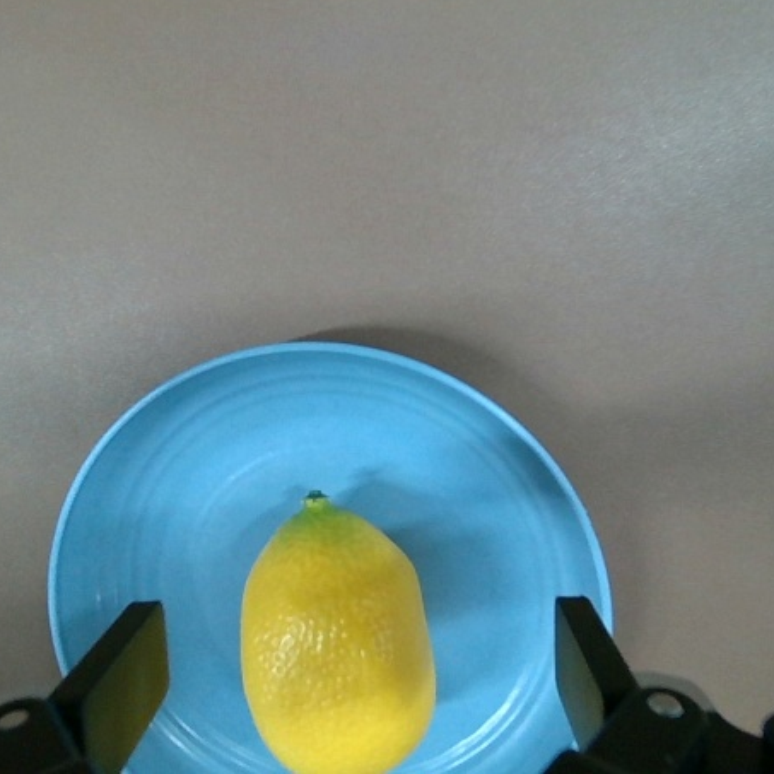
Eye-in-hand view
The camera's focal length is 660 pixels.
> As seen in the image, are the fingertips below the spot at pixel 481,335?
yes
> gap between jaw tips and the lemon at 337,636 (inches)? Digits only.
1.3
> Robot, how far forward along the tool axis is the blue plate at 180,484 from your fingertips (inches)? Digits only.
3.1
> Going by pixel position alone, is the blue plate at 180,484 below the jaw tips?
no
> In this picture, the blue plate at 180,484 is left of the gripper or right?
left
